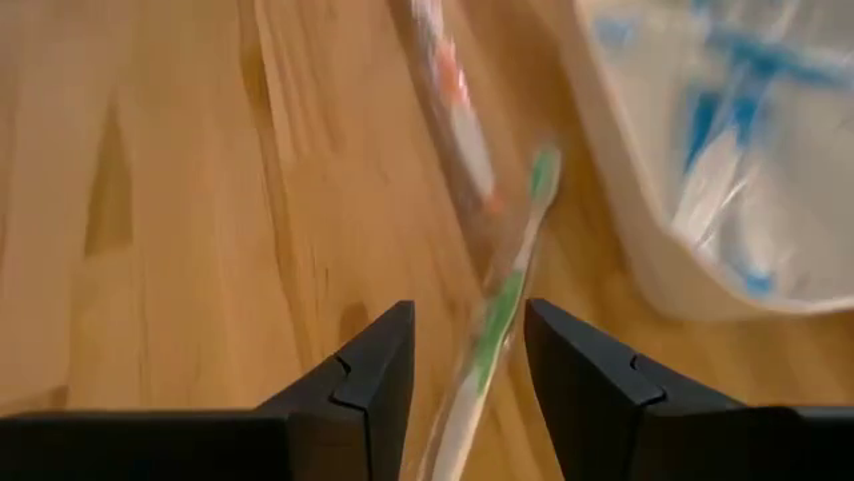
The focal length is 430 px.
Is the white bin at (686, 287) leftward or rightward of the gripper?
right
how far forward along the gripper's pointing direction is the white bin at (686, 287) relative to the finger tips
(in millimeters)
60 mm
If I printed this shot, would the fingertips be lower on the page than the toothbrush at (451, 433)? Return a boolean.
false
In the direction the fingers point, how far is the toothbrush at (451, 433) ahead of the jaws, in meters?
0.050 m
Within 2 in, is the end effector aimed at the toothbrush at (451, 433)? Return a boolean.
false
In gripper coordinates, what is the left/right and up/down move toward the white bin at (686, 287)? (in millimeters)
right: 90 mm, then down: 23 mm
